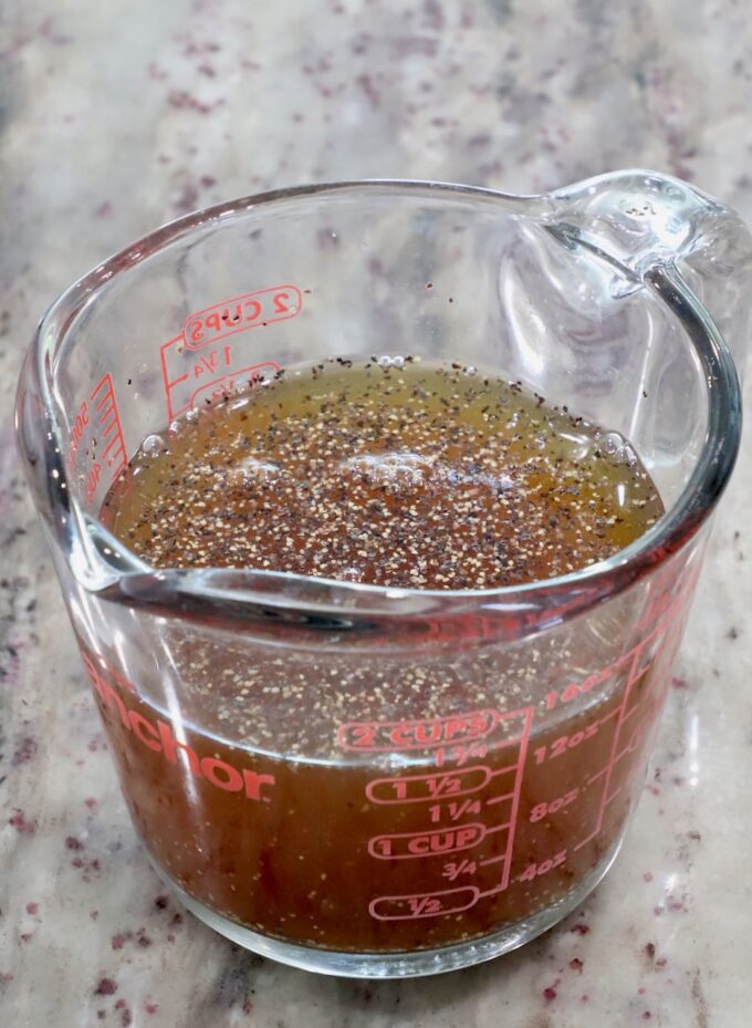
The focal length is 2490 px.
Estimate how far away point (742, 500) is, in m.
0.545
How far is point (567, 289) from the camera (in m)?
0.467
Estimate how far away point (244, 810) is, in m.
0.398
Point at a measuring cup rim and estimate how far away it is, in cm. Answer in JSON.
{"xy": [432, 601], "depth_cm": 36.4}
